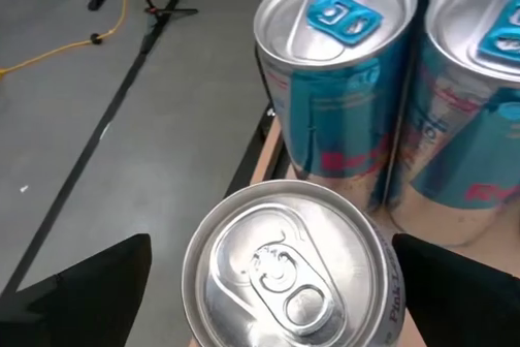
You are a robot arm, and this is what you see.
The distance separating the silver-topped can at <290, 274> from the fingertips is 0.026 meters.
